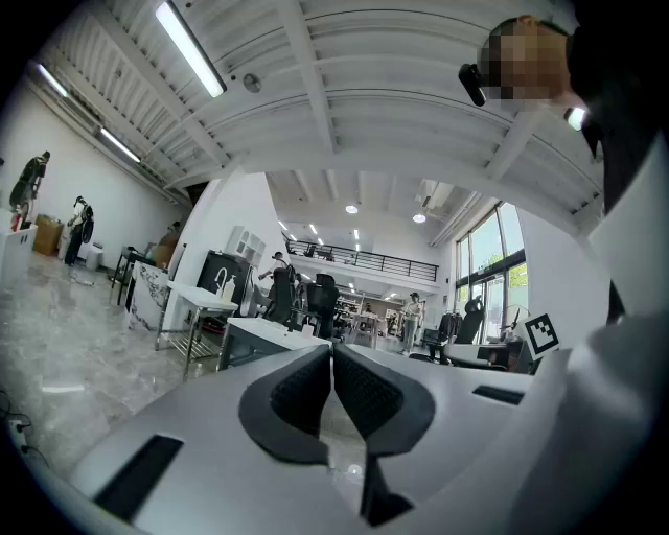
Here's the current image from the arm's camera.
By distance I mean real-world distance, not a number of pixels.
> Straight-line distance, the point at (287, 289) to the point at (214, 339)?
They're about 1.16 m apart.
> Straight-line distance, the point at (445, 231) to the point at (266, 328)?
They're about 6.97 m apart.
> Straight-line distance, the point at (353, 233) to the point at (335, 401)?
They're about 6.93 m apart.
> which is deeper the point at (266, 328) or the point at (445, 231)
That's the point at (445, 231).
> Which one is less deep in the scene, the point at (353, 233) or the point at (214, 339)?
The closer one is the point at (214, 339).
> How far away does the point at (335, 401) sit from the point where this was shot?
Looks like 1.11 m.
